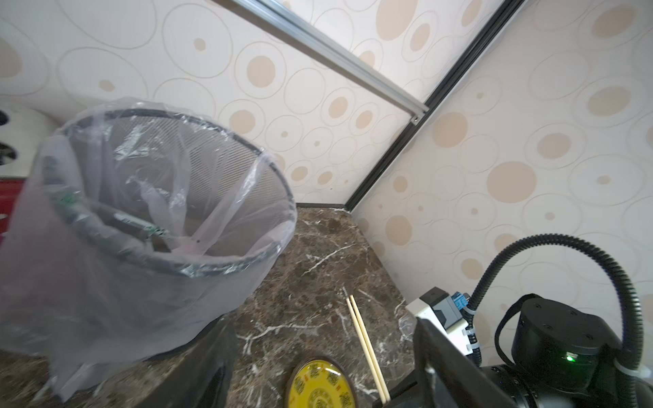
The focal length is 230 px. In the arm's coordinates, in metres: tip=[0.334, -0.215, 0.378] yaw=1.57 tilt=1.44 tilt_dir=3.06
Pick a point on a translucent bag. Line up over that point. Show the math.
Translucent bag: at (155, 216)
Spot straight below the gripper: below the image
Offset right in the image ≈ -0.156 m
Offset up in the image ≈ 0.213 m
Image right, in the arm's axes = (cos(yaw), sin(yaw)) = (cos(1.57), sin(1.57)) = (0.001, 1.000)
Image up, in the arm's axes = (-sin(yaw), cos(yaw)) = (-1.000, 0.001)
Move = offset right · image right + offset up · image up = -0.156 · (0.001, 1.000) + 0.213 · (-1.000, 0.001) = (-0.213, -0.156) m
New position = tip + move = (0.334, -0.215) + (-0.213, -0.156) = (0.121, -0.371) m
Length of the move = √((-0.213)² + (-0.156)²) = 0.264 m
Already lined up (within 0.02 m)? 0.264 ≥ 0.02, so no
